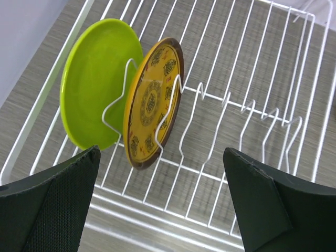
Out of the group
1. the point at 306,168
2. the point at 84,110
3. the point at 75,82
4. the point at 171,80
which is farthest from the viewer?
the point at 306,168

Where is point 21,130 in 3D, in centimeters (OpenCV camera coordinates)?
(-21.6, 0.6, 30.0)

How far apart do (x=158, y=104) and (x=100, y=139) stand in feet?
0.28

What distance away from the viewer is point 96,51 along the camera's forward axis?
198mm

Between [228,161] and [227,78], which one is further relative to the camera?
[227,78]

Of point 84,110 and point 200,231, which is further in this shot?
point 200,231

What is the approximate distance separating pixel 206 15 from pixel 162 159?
251 mm

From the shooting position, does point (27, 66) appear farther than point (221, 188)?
Yes

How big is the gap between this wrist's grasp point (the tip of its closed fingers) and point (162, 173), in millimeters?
155

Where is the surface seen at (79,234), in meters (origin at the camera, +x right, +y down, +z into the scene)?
(-0.050, 0.059, 0.113)

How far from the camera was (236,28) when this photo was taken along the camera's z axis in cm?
34.3

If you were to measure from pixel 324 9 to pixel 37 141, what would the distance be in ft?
1.61

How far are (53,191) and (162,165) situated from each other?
0.714 feet

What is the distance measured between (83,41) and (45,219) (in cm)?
14.8

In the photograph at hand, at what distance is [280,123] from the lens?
1.039 feet

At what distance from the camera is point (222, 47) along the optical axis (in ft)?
1.10

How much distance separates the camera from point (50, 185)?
0.08m

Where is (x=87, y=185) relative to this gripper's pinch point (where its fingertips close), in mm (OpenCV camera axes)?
(-46, 17, -25)

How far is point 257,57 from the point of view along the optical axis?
0.33 meters

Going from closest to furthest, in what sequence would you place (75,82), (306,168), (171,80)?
1. (75,82)
2. (171,80)
3. (306,168)

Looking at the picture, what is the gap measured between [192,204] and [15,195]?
0.836ft

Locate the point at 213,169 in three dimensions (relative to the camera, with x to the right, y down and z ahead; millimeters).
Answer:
(65, 62, 300)

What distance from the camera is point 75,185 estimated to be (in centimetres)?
10.8

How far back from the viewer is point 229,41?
1.109ft

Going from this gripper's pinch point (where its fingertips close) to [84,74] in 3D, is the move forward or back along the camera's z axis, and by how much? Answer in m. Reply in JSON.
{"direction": "forward", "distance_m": 0.041}

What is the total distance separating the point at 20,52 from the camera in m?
0.32

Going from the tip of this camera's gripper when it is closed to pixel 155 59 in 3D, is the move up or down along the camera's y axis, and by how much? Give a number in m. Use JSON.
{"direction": "up", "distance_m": 0.090}
